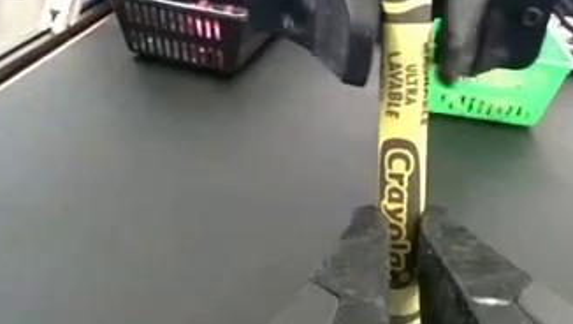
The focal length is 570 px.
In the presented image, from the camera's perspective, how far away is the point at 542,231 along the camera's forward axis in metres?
0.304

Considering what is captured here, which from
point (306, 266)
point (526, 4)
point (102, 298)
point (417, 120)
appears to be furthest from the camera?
point (306, 266)

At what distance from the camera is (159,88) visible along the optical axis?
41.4 centimetres

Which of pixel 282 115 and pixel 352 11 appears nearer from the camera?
pixel 352 11

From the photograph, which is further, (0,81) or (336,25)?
(0,81)

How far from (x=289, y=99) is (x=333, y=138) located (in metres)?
0.059

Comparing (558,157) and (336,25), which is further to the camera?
(558,157)

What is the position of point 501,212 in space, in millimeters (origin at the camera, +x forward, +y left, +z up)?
(316, -124, -29)

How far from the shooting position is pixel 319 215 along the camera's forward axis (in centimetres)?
30.4

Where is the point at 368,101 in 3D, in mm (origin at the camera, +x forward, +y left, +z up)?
(426, -63, 46)

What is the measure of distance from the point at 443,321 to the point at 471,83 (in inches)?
12.96

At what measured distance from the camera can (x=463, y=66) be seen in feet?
0.428

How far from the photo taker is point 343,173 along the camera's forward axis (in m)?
0.338

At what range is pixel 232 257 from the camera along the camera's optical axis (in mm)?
273

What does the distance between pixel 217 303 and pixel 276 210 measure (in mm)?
71

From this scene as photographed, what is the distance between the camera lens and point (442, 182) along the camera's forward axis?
13.33 inches

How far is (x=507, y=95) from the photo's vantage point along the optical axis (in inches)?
15.25

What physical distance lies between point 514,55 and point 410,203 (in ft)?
0.236

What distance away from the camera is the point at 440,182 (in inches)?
13.33

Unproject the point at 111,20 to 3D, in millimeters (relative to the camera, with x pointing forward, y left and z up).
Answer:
(517, 152, 125)

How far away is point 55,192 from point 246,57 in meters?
0.185

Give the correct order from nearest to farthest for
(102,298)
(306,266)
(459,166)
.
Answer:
(102,298) < (306,266) < (459,166)

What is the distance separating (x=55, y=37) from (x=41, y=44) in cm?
1.6
